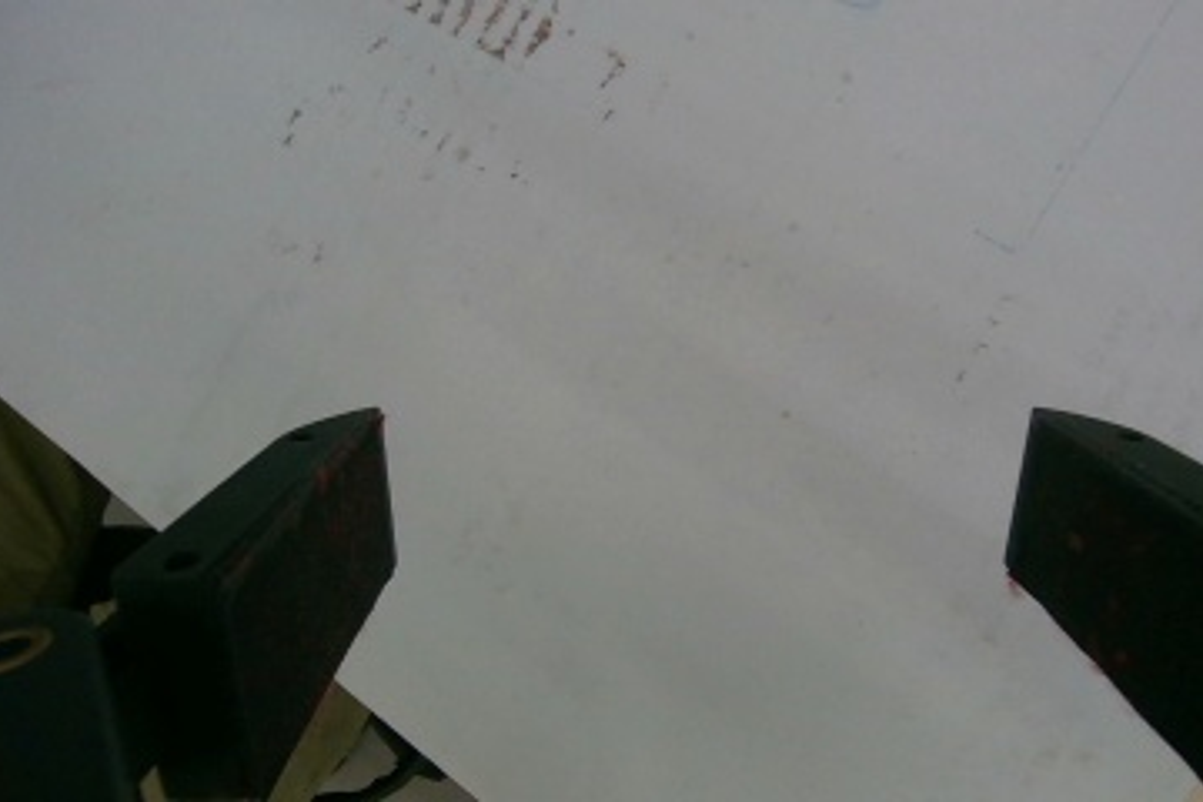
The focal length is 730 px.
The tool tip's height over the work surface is 5.9 in.
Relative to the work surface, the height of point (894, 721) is 0.0 in.
